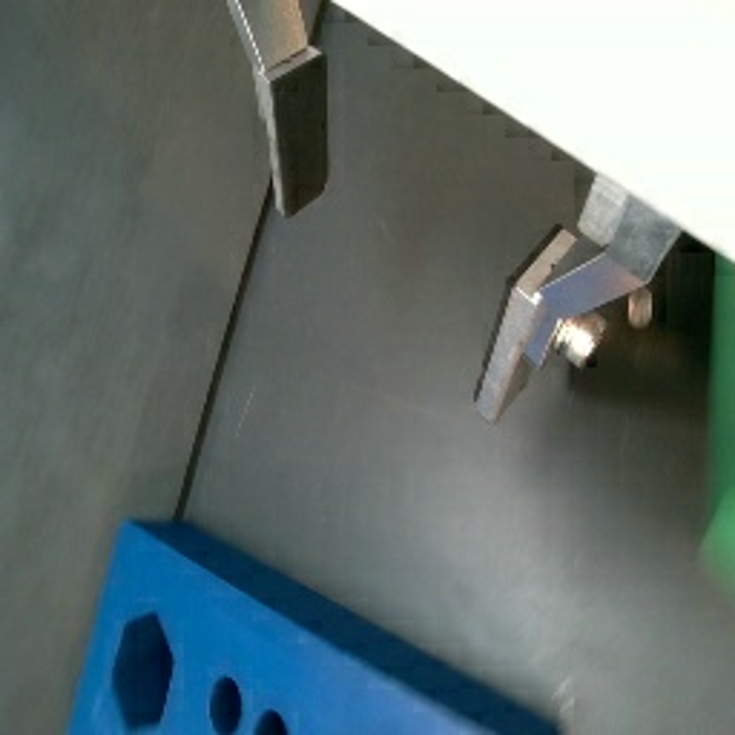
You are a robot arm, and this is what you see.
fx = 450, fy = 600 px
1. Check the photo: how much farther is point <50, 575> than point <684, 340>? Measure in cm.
~7.4 cm
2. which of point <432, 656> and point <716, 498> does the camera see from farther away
point <432, 656>
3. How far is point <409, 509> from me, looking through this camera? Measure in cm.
~23.4 cm
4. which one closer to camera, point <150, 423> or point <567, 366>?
point <567, 366>
